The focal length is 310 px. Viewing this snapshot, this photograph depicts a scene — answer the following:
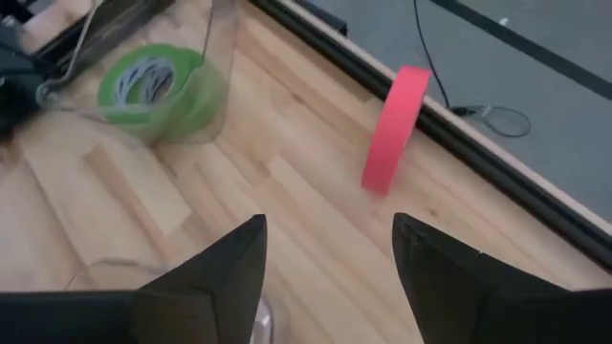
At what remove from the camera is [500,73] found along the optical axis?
128.6cm

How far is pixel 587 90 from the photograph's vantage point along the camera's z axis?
1.202 metres

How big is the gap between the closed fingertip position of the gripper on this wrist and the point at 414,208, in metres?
0.239

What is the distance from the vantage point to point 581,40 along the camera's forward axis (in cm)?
127.9

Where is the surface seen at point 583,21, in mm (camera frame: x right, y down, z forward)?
(1193, -649, 1308)

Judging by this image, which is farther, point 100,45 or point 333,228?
point 100,45

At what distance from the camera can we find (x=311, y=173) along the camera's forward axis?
35.4 centimetres

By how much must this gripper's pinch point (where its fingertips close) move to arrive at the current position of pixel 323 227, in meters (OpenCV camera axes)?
(0.011, 0.039, 0.221)

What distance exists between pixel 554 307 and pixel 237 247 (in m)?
0.062

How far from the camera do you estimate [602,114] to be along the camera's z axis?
116.2 centimetres

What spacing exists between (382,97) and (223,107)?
0.654 ft

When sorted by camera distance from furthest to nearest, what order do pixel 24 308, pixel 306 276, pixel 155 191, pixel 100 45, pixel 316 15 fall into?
pixel 100 45
pixel 316 15
pixel 155 191
pixel 306 276
pixel 24 308

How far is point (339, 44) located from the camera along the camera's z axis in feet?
1.293

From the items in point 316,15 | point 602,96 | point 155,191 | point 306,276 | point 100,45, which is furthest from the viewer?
point 602,96

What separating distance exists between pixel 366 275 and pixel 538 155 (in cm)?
118.6

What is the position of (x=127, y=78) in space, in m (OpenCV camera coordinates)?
(-0.214, -0.117, 0.376)

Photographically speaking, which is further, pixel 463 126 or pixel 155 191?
pixel 155 191

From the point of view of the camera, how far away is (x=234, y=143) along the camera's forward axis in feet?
1.255

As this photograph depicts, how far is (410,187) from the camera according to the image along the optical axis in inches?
13.03

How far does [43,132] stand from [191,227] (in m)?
0.282

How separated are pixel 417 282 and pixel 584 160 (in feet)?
4.701

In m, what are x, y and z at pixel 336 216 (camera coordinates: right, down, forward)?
(0.035, 0.045, 0.333)

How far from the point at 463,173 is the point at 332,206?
143mm

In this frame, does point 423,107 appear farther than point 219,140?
No

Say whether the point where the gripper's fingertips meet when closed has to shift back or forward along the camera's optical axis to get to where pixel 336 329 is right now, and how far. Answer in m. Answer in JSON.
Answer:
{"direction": "forward", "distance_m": 0.186}

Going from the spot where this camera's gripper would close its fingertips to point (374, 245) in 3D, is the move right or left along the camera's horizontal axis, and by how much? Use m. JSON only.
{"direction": "right", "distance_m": 0.062}

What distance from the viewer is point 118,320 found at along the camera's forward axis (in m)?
0.035
